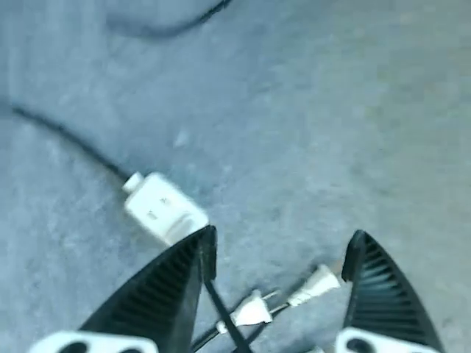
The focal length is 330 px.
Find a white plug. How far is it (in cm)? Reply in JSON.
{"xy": [156, 202], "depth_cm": 20.7}
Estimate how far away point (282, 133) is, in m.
0.231
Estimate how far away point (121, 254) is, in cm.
22.8
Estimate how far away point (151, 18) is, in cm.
20.2
